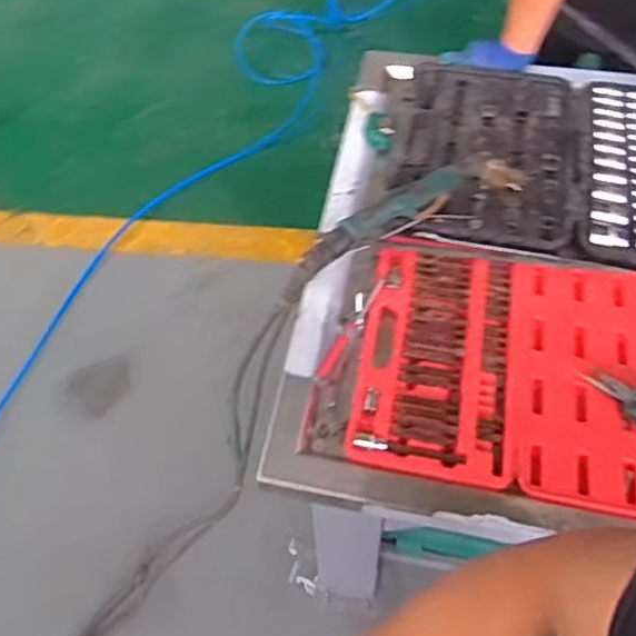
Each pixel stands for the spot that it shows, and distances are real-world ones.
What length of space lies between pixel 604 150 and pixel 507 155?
13.0 centimetres

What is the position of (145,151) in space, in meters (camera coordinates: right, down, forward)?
(-0.536, -0.520, 2.183)

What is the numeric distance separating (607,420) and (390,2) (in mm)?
1674

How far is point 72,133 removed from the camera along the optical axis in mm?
2186

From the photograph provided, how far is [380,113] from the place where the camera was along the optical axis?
108.5cm

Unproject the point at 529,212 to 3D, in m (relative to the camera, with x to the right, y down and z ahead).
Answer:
(0.284, -0.145, 0.977)

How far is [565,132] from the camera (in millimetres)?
1030

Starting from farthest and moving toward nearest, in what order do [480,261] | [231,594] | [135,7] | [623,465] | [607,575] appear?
[135,7] → [231,594] → [480,261] → [623,465] → [607,575]

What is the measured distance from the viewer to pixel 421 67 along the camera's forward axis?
1136mm

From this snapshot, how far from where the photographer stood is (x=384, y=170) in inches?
41.49

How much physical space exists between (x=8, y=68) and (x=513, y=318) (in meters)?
1.94

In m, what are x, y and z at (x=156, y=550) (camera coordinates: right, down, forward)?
(-0.305, 0.427, 1.422)

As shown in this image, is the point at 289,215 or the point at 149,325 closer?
the point at 149,325

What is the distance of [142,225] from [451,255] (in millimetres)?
1178

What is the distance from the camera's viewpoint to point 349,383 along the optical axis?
0.90 m

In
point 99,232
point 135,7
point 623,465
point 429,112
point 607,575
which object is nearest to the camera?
point 607,575

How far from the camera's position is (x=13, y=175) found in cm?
219.0

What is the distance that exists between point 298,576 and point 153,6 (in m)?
1.86

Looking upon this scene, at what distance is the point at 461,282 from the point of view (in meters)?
0.94

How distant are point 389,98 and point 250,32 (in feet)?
3.72

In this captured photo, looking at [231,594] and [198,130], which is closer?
[231,594]

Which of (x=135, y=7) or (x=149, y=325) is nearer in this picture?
(x=149, y=325)

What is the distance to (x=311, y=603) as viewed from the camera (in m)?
1.29
